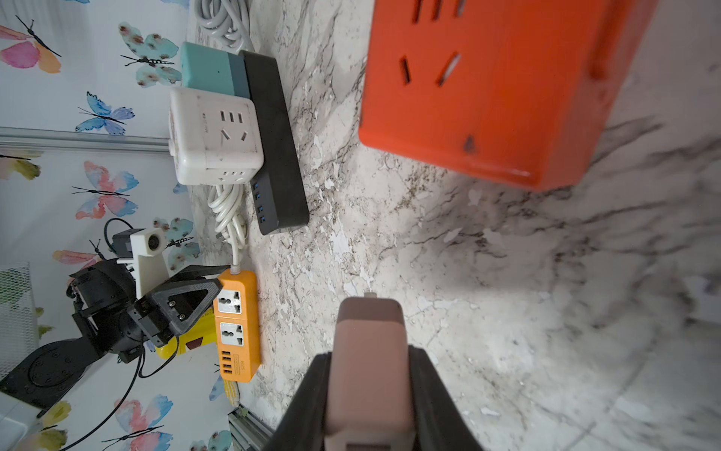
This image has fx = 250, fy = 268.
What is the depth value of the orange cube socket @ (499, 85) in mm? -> 55 millimeters.
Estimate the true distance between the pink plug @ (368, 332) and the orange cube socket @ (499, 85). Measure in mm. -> 75 millimeters.
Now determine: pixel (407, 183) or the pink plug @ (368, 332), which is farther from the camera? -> Pixel (407, 183).
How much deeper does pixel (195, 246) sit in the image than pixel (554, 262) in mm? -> 644 millimeters.
